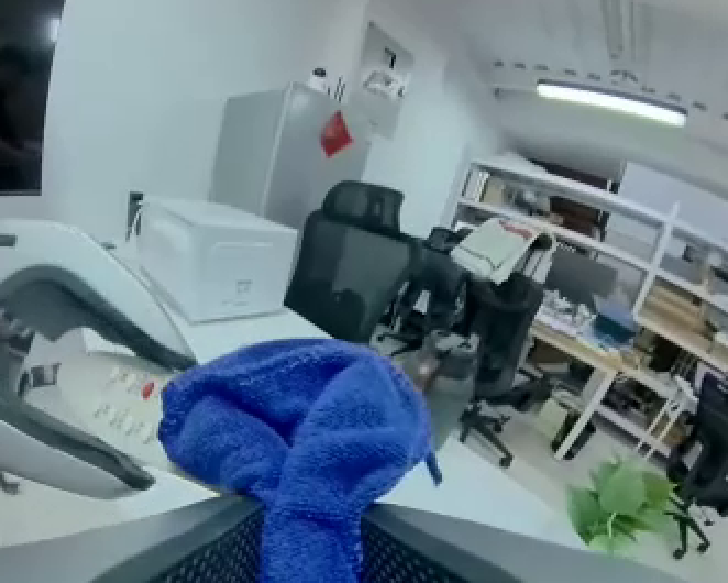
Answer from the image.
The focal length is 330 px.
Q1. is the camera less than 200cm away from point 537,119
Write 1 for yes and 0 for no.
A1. 0

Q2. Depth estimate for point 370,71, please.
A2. 183cm.

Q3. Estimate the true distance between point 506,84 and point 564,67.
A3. 63cm.

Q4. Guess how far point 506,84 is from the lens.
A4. 319cm.

